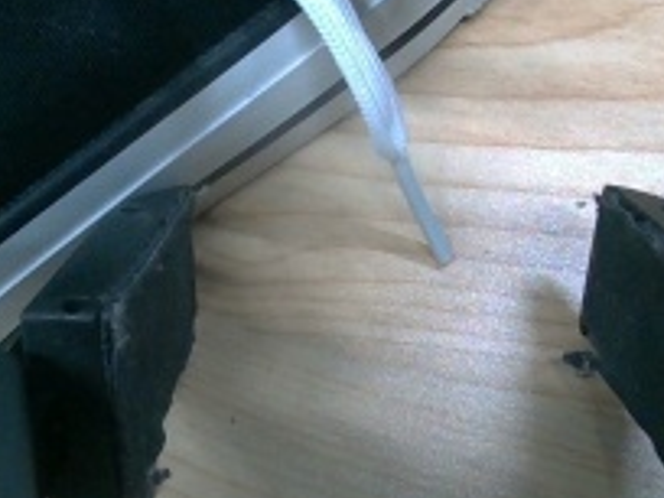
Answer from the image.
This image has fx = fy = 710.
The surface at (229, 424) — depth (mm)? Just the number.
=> 104
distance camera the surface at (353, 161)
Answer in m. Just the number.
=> 0.124
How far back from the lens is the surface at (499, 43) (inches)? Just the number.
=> 5.3
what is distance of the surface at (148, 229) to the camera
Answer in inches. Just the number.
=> 3.1
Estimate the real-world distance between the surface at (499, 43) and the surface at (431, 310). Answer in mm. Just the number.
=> 57
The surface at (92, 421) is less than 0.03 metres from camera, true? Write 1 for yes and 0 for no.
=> 0
